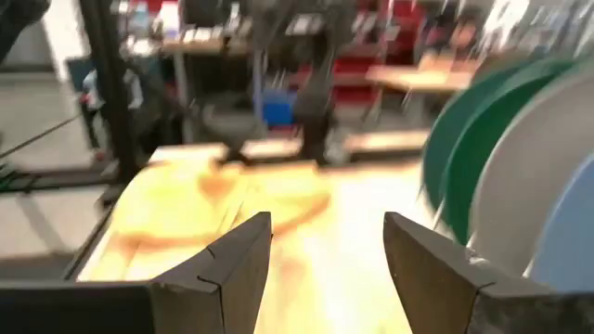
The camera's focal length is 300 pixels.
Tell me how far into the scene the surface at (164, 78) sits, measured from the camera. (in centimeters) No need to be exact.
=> 226 cm.
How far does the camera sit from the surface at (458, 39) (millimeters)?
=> 2649 mm.
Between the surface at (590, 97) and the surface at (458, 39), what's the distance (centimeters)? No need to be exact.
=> 294 cm.
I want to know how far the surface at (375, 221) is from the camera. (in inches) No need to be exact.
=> 18 in.
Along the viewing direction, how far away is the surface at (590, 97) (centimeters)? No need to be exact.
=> 21 cm.
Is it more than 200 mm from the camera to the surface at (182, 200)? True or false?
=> True.
